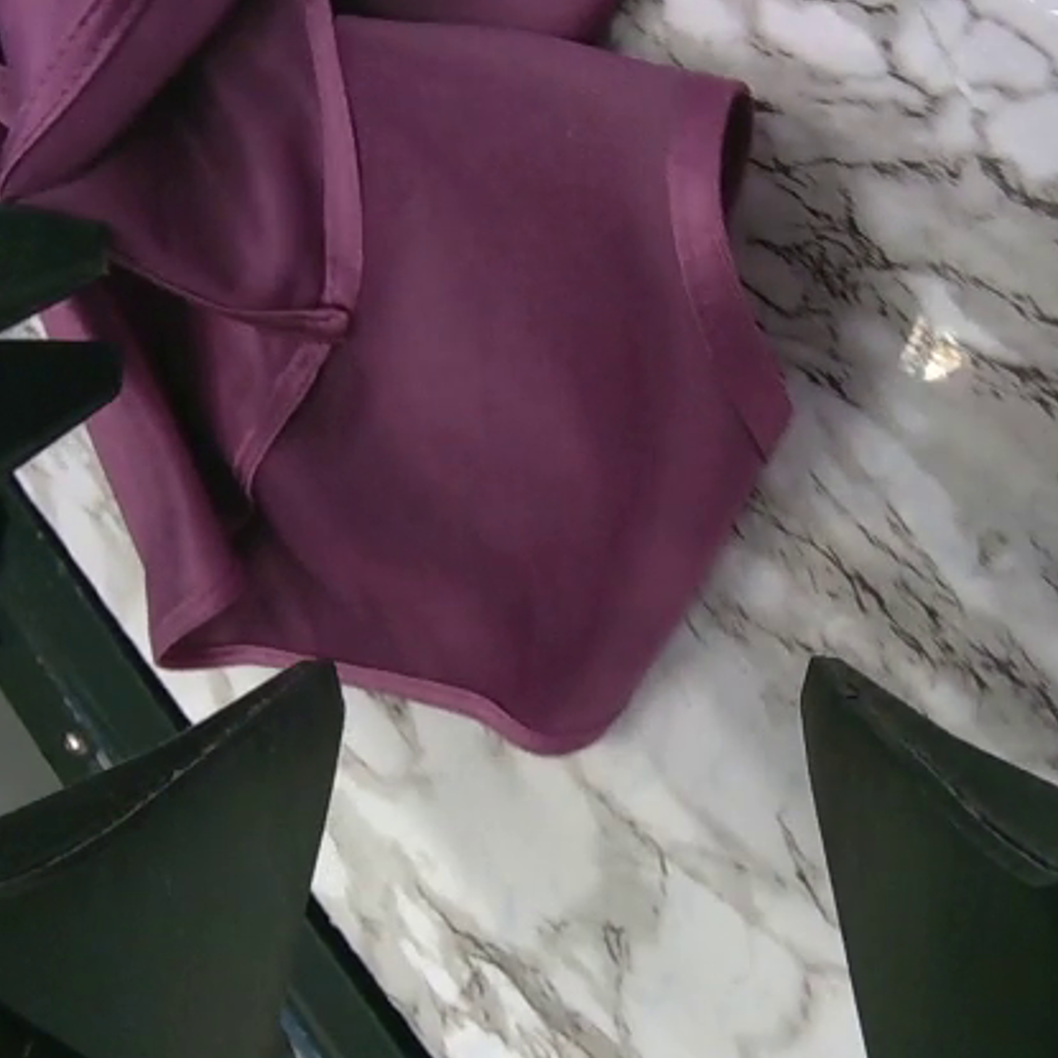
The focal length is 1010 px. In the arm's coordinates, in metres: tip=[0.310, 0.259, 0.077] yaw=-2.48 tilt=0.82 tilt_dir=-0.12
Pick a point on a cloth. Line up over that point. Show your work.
Cloth: pixel (439, 432)
Spot straight below the gripper: (770, 568)
Gap right in the image ≈ -0.072 m
Gap up in the image ≈ 0.021 m
Image right, in the arm's axes = (cos(yaw), sin(yaw)) = (cos(-2.48), sin(-2.48)) = (-0.789, -0.614)
Image up, in the arm's axes = (-sin(yaw), cos(yaw)) = (0.614, -0.789)
Move = gap right × image right + gap up × image up = -0.072 × (-0.789, -0.614) + 0.021 × (0.614, -0.789) = (0.070, 0.028) m
New position = tip + move = (0.310, 0.259) + (0.070, 0.028) = (0.380, 0.287) m
Length of the move = √(0.070² + 0.028²) = 0.075 m
Lined up already (within 0.02 m)? 0.075 ≥ 0.02, so no
